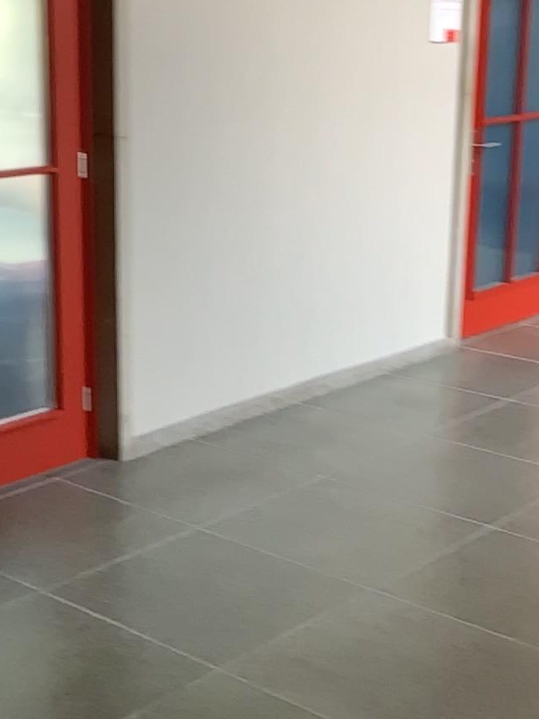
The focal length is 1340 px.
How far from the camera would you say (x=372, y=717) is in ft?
10.6

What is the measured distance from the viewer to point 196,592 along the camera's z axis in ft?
12.7

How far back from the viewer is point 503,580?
402 centimetres

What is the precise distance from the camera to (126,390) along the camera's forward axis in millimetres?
4960

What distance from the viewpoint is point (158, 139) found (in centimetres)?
489

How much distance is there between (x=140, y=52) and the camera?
4.77m

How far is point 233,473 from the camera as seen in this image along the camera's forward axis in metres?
4.88

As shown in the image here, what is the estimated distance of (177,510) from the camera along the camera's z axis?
451 centimetres
